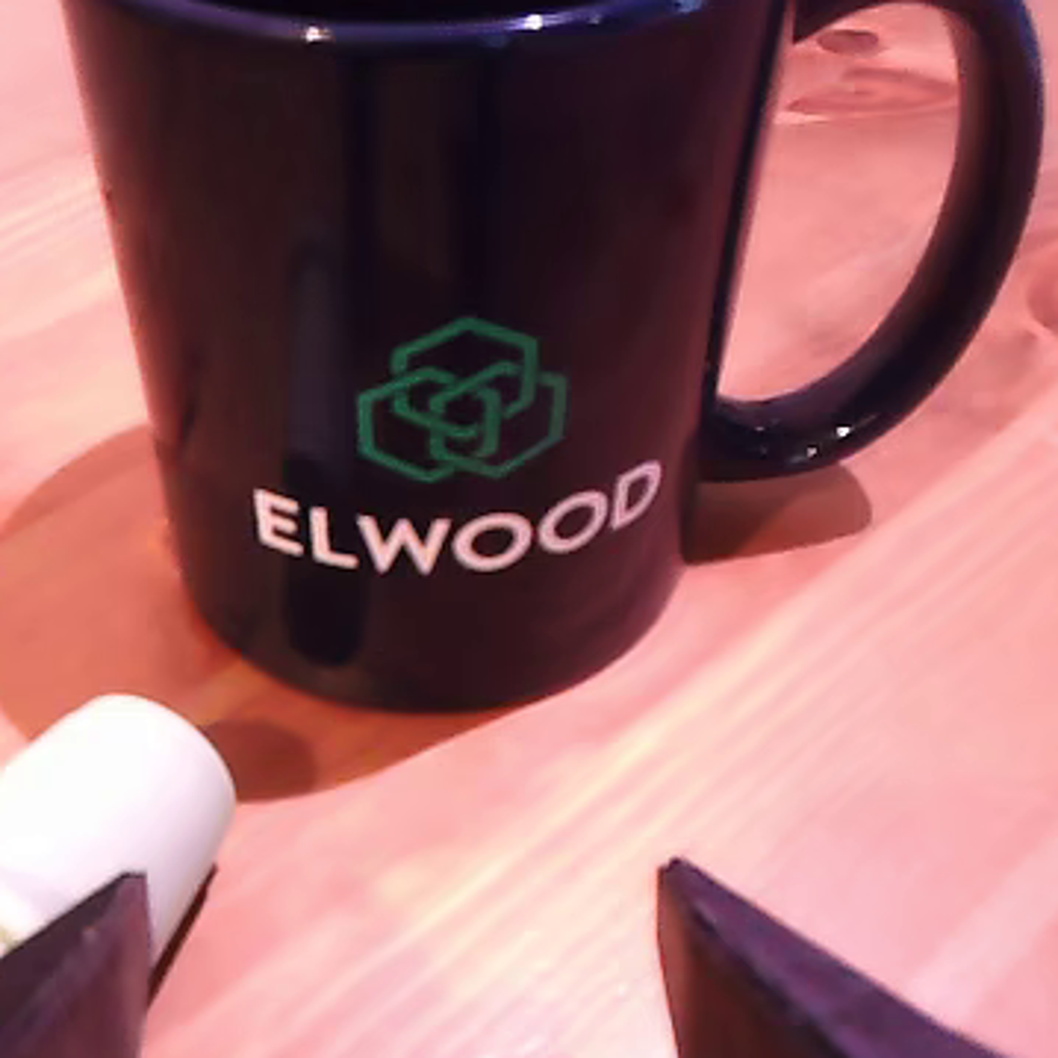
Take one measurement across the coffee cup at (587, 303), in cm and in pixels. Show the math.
Actual size ≈ 12.0 cm
Edge pixels: (128, 303), (991, 303)
Size in the image = 991 - 128 = 863 px
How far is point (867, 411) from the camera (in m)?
0.20
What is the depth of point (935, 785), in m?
0.18
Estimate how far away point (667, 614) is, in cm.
20.0
